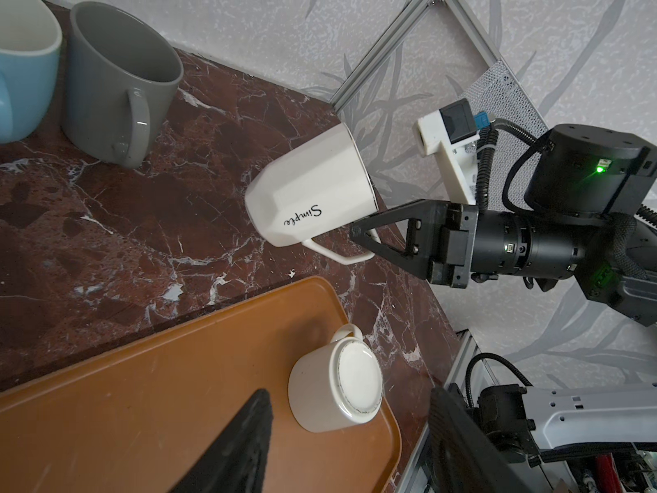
Does the gap between the lens and pixel 193,221 exceed 19 cm? Return a boolean.
True
I'd like the distance from the camera to pixel 286,99. A rough figure will do.
The depth is 63 cm.
Work out how far pixel 607,199 is from the camera's viewpoint. A rough figure will do.
The camera is 19 cm from pixel 607,199.
Say whether pixel 56,471 is located less than 9 cm from the camera that shot this. Return a boolean.
False
